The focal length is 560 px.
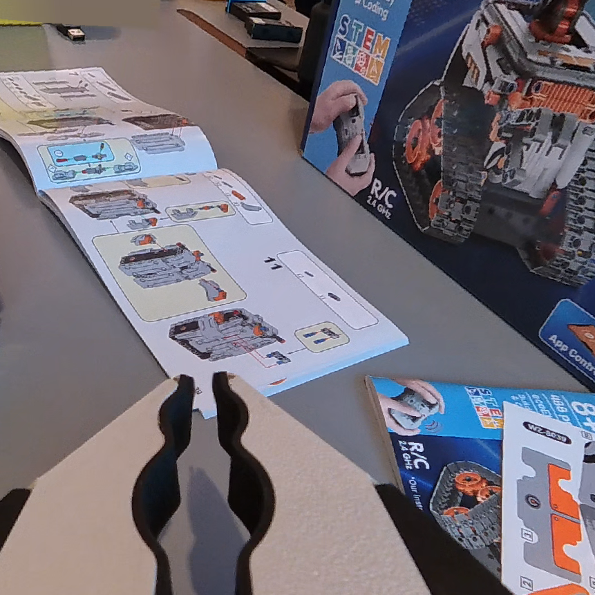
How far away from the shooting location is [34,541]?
73 mm

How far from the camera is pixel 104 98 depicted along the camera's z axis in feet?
1.476

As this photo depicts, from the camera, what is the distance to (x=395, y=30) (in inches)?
14.40

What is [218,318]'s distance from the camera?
27.2 centimetres

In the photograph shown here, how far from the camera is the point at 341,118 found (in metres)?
0.411

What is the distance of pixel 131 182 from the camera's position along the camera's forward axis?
34.5 cm

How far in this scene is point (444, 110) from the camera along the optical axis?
0.347 meters

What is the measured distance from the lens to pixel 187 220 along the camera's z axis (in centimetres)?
32.8

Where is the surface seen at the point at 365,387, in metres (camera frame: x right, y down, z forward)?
(0.030, 0.043, 0.262)

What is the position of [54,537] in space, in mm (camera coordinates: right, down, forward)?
(-37, 36, 75)

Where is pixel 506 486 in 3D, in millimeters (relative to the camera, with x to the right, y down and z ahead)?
(83, 77, 228)

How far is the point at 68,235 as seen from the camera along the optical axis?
30.1 cm
